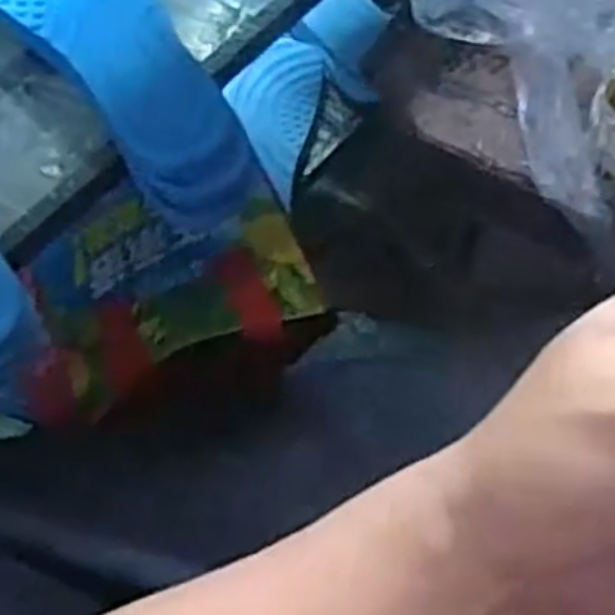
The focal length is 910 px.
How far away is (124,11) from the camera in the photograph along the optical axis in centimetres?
57.5

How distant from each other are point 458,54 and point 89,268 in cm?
26.3

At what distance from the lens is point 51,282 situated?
0.566 metres

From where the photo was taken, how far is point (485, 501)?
25.1 centimetres

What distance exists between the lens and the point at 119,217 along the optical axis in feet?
1.918

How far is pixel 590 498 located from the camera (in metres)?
0.239

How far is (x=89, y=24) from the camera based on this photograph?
0.563 m

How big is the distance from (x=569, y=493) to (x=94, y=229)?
0.403 metres

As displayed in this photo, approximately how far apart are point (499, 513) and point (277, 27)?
0.414 metres

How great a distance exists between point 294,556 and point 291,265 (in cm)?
34.0

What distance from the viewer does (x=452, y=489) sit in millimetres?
258

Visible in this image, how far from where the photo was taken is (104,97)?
1.788 ft

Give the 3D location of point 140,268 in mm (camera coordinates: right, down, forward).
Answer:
(-106, -28, 599)

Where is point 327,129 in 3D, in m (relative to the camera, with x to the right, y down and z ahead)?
(0.018, -0.155, 0.777)

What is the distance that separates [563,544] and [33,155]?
16.36 inches

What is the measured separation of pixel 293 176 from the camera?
0.738 metres

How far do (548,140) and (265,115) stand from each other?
32.7 cm

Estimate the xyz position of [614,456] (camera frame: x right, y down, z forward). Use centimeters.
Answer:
(7.8, 3.7, 23.3)
